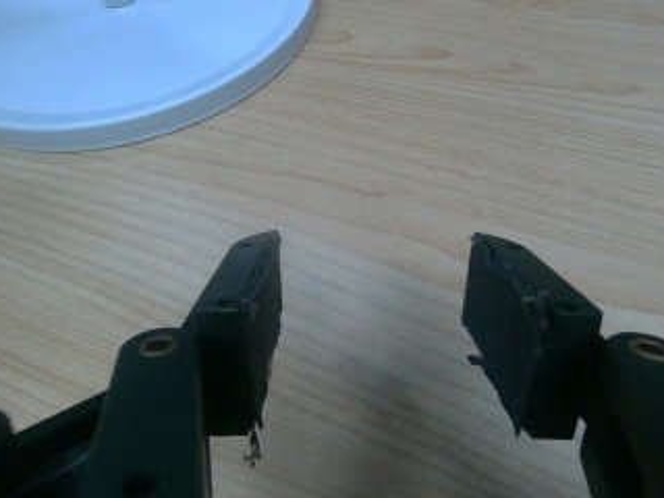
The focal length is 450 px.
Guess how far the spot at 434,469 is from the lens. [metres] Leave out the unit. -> 0.121
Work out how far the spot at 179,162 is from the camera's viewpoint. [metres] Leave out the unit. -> 0.188
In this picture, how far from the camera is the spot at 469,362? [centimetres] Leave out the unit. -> 13.6
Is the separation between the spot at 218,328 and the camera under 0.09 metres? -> Yes
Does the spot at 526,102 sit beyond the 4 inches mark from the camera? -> Yes
